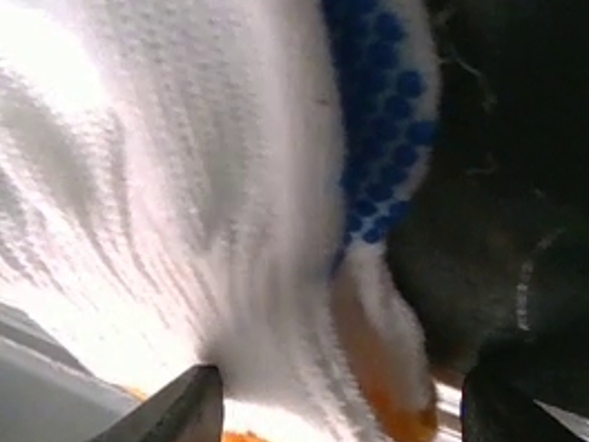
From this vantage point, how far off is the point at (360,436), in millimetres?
About 135 mm
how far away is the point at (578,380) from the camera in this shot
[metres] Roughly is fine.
About 0.13 m
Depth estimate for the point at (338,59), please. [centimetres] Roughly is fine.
About 10 cm
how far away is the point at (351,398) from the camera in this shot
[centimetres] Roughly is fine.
About 13 cm
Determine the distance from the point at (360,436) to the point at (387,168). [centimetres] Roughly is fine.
About 5 cm
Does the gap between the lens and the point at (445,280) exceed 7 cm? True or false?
True
